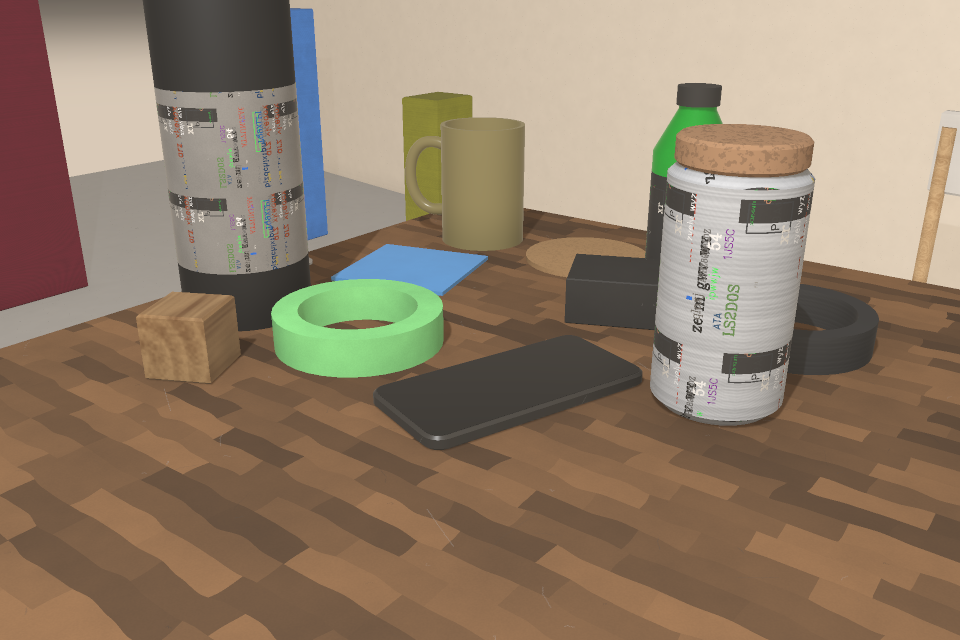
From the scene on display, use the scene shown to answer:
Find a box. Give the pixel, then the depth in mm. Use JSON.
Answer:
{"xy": [612, 291], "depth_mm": 577}

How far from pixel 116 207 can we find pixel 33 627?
14.533 feet

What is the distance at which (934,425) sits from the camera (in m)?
0.460

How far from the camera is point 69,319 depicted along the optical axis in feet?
9.721

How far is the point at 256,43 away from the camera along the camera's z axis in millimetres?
522

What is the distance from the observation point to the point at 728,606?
12.93 inches

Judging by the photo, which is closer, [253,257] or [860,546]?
[860,546]

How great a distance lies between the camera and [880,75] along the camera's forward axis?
8.742 ft

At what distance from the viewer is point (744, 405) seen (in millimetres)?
449

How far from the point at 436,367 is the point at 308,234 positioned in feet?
11.165

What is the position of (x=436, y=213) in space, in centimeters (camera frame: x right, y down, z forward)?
(-3.9, -9.6, 78.1)

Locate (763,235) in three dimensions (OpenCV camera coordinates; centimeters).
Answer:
(13.5, -4.0, 41.5)

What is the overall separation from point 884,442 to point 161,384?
396 millimetres

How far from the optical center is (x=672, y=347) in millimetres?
455

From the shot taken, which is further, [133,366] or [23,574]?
[133,366]

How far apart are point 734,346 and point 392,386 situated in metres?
0.184

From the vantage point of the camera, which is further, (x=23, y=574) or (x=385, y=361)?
(x=385, y=361)

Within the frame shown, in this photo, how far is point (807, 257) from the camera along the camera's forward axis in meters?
2.995
